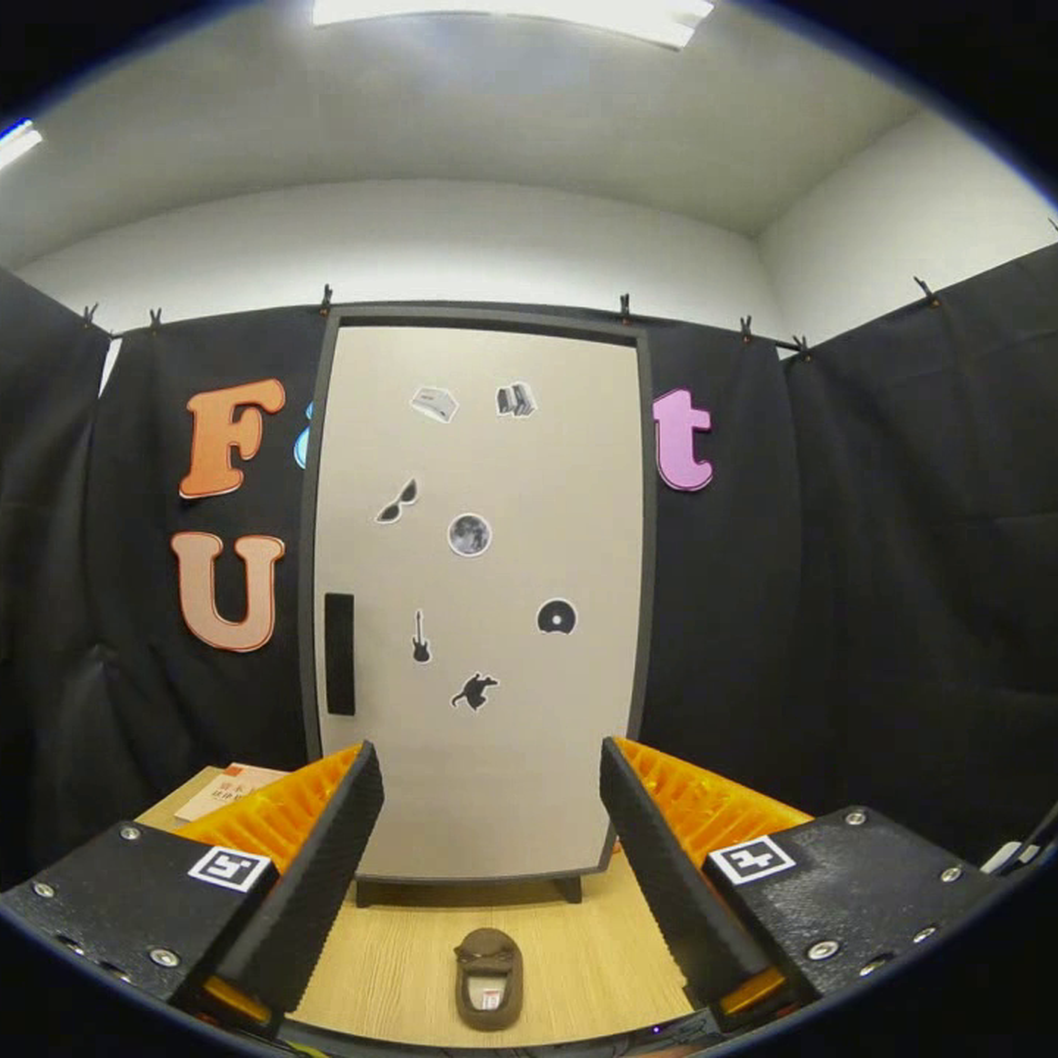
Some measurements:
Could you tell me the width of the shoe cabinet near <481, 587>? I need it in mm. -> 355 mm
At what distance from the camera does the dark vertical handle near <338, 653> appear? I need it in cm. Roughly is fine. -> 44 cm
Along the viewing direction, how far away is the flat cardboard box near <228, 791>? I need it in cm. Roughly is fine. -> 61 cm
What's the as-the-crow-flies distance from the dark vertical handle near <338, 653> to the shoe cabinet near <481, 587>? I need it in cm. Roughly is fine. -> 16 cm
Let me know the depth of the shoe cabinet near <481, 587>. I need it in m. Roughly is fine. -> 0.46 m
